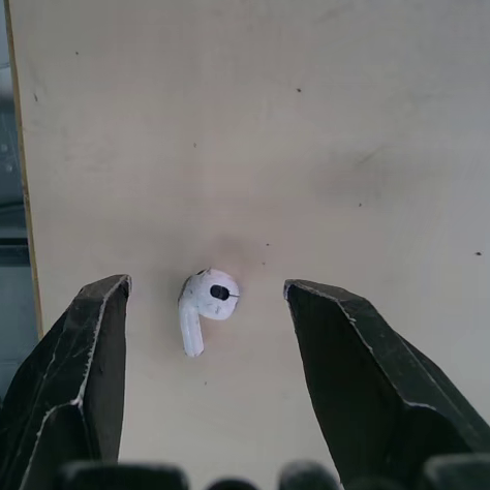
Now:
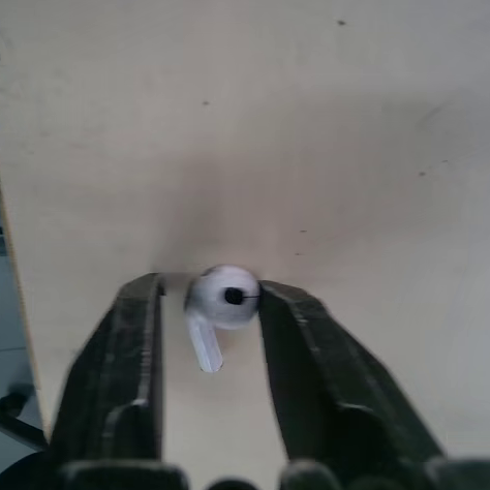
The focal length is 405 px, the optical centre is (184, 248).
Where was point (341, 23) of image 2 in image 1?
[298, 90]
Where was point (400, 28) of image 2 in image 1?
[340, 95]
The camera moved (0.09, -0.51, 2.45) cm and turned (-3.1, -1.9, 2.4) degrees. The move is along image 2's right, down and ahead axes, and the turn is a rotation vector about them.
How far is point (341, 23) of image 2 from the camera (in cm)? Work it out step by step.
Same point in image 1: (298, 90)
Lens distortion: small
With the camera's turn undone = (298, 90) rotated by (3.1, 1.9, -2.4) degrees = (308, 57)
Shift in y = 57 − 23 = 34 px
Pixels from centre = 57 − 248 = -191 px
Depth = (focal length × move down − pixels from centre × move ahead) ÷ shift = (405 × (-0.51) − (-191) × 2.45) ÷ 34 = (-206.55 − (-467.95)) ÷ 34 = 261.4 ÷ 34 = 7.7 cm
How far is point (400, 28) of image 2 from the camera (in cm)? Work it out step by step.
Same point in image 1: (340, 95)
Lens distortion: small
With the camera's turn undone = (340, 95) rotated by (3.1, 1.9, -2.4) degrees = (352, 60)
Shift in x = 352 − 400 = -48 px
Pixels from centre = 352 − 184 = 168 px
Depth = (focal length × move right − pixels from centre × move ahead) ÷ shift = (405 × 0.09 − 168 × 2.45) ÷ (-48) = (36.45 − 411.6) ÷ (-48) = -375.15 ÷ (-48) = 7.8 cm
